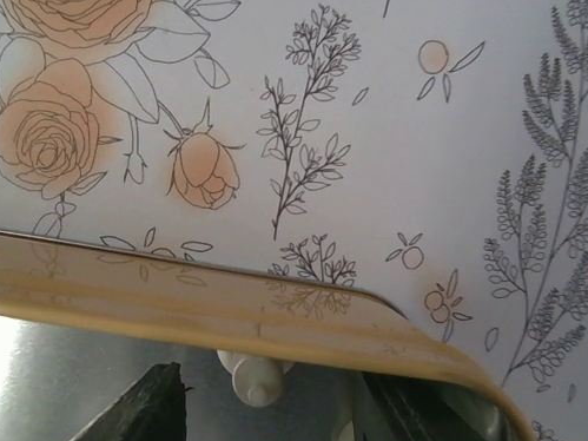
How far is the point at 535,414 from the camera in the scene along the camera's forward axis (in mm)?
139

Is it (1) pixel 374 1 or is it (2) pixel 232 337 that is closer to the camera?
(2) pixel 232 337

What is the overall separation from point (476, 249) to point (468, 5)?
0.206 ft

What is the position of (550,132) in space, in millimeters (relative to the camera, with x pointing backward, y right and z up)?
(-134, 67, 23)

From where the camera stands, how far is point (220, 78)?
0.409 ft

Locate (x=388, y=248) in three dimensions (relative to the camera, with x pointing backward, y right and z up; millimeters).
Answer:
(-132, 24, -7)

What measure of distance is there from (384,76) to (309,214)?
1.57 inches

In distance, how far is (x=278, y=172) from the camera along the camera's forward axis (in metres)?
0.128

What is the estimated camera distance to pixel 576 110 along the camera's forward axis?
0.442ft

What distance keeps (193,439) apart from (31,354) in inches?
1.78

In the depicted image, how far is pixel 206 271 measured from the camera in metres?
0.124

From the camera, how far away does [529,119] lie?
134mm

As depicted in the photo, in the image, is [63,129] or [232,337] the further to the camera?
[63,129]

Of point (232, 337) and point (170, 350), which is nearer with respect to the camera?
point (232, 337)

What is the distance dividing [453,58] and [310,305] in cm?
7.3

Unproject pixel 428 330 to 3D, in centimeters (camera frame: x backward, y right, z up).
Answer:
(-13.4, 3.5, -2.9)

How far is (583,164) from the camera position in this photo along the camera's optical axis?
0.136 metres

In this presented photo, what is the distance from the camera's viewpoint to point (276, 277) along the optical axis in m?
0.129

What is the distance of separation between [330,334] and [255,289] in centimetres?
3.3

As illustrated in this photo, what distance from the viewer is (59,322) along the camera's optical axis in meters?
0.069

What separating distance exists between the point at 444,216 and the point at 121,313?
0.089 meters
